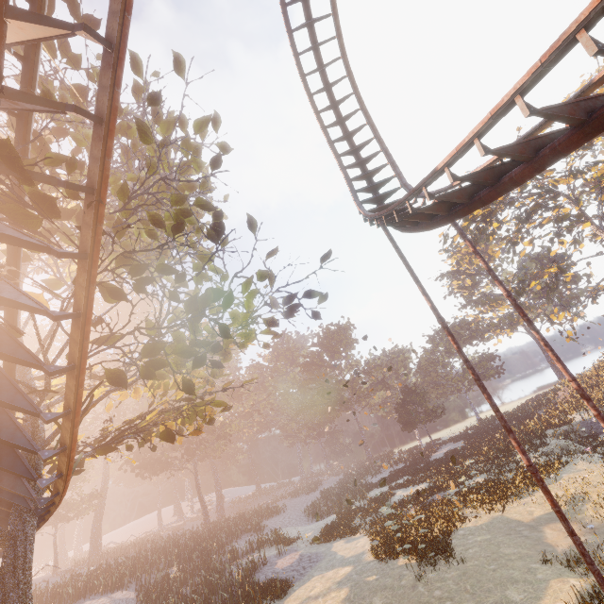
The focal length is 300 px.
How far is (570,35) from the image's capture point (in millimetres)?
3879

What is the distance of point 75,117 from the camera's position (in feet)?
23.7

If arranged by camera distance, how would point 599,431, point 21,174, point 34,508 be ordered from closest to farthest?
point 21,174, point 34,508, point 599,431

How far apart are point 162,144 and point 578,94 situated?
7786mm

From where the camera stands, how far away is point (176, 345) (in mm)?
7098

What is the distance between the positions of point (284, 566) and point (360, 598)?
967 cm

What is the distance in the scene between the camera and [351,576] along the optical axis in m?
14.7

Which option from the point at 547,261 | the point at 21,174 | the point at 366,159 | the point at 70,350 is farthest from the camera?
the point at 547,261

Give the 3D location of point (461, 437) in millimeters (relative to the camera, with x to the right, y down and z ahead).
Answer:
(22675, 19311, 43062)

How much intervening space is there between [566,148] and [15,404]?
1009 centimetres

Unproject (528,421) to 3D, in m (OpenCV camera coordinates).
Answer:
(22.80, 12.04, 30.47)

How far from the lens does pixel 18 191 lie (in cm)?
505

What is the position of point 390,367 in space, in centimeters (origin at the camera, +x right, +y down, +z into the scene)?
(456, 339, 1559)

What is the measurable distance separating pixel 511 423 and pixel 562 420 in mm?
11292

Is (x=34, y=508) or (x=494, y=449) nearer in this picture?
(x=34, y=508)

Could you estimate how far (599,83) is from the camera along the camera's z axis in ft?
17.6

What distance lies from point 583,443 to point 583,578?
65.4 feet

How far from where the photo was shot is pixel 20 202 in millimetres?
4461

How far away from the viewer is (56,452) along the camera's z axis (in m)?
5.38

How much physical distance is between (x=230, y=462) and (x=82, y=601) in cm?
6025

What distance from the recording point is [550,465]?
17.8 m

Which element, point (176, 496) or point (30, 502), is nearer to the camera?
point (30, 502)
